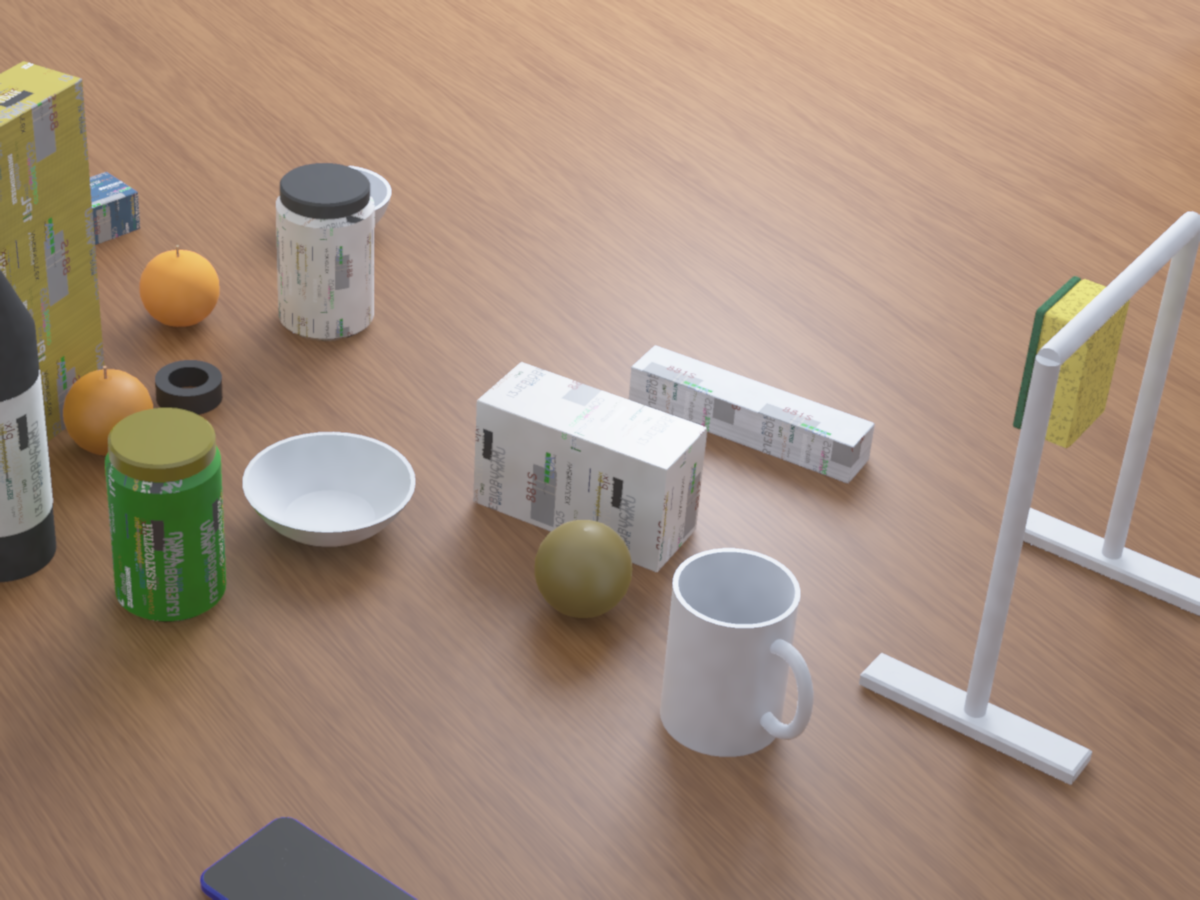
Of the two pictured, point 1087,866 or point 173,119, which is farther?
point 173,119

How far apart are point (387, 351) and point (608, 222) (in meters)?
0.305

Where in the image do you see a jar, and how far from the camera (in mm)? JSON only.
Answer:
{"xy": [166, 514], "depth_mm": 1473}

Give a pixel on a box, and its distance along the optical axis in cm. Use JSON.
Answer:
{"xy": [588, 462], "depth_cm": 159.4}

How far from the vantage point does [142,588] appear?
1510 millimetres

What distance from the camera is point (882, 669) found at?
1.520 meters

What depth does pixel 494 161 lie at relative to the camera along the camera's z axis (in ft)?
6.983

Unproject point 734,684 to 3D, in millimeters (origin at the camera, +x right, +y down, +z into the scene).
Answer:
(86, 151, 1420)

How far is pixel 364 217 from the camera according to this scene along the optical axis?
179.4 cm

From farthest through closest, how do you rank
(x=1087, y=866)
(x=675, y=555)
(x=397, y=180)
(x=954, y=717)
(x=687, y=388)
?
(x=397, y=180) → (x=687, y=388) → (x=675, y=555) → (x=954, y=717) → (x=1087, y=866)

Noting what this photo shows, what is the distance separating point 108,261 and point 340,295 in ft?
0.807

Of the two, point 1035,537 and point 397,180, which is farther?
point 397,180

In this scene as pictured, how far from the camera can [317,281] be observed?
71.06 inches

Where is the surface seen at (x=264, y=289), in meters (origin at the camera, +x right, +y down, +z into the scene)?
(-0.289, -0.138, 1.906)

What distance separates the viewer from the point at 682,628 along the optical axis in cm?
141.7

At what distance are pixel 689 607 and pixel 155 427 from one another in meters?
0.384

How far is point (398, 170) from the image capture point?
2.101 m

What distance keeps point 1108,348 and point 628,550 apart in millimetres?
360

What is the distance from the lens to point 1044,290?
198.9 centimetres
